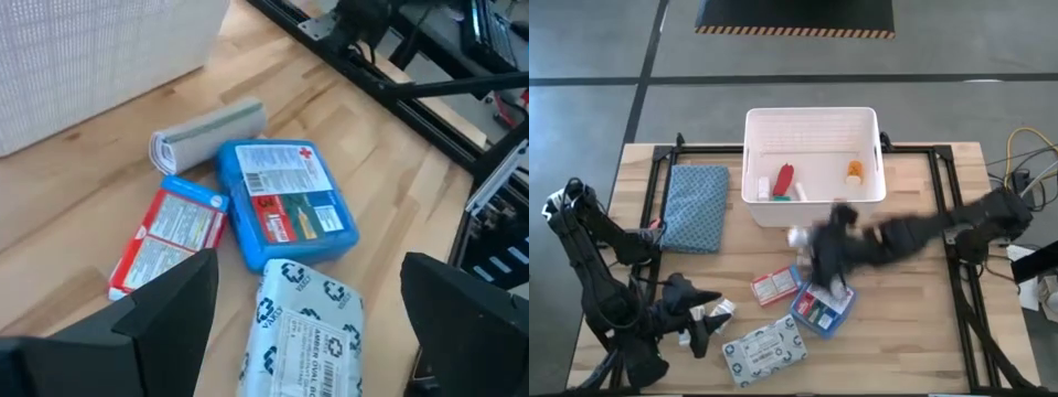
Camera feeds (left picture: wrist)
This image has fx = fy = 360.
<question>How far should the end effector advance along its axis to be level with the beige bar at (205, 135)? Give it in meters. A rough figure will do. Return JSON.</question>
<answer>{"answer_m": 0.31}</answer>
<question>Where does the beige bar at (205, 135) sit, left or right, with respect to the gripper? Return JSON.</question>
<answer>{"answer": "left"}</answer>
